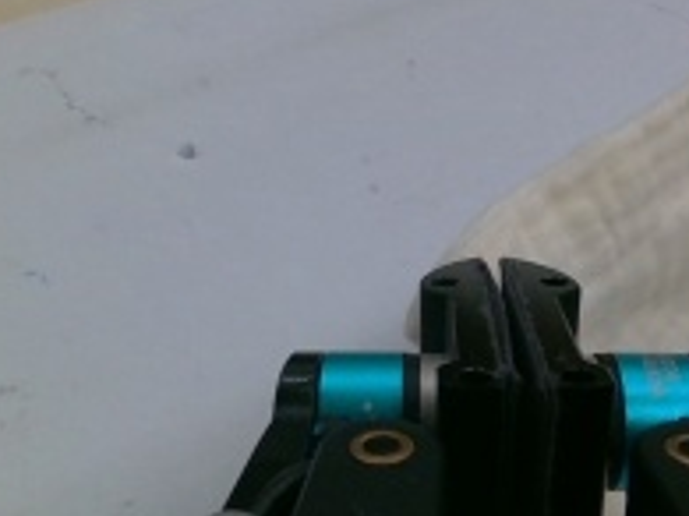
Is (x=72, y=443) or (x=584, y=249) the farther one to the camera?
(x=72, y=443)

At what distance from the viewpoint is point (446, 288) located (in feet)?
0.330

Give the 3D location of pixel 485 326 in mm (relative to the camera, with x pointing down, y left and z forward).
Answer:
(8, -17, 90)

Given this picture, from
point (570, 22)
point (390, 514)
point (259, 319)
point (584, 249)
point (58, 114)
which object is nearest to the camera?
point (390, 514)

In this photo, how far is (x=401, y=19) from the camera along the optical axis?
289mm

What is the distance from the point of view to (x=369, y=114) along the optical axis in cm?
25.5

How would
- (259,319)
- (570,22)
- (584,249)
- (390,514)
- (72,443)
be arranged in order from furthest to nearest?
1. (570,22)
2. (259,319)
3. (72,443)
4. (584,249)
5. (390,514)

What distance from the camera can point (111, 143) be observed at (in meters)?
0.247

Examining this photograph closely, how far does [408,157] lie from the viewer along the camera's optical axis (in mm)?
242

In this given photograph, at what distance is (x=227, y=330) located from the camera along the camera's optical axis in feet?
0.663

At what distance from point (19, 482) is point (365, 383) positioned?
0.124 metres

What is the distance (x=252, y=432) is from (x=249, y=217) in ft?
0.227

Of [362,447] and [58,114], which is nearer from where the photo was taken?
[362,447]

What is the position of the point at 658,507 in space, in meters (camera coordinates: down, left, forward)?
(0.022, -0.028, 0.064)

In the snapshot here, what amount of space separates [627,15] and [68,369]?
0.236 m

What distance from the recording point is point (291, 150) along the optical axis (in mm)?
245

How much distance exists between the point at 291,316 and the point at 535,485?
5.13 inches

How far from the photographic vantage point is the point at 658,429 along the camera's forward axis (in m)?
0.071

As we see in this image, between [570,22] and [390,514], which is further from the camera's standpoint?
[570,22]

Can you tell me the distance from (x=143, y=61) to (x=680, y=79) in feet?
0.619

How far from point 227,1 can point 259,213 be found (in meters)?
0.109

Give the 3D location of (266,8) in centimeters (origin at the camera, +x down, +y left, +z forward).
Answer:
(-9.2, 2.8, 29.2)

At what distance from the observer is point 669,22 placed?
28.9 cm
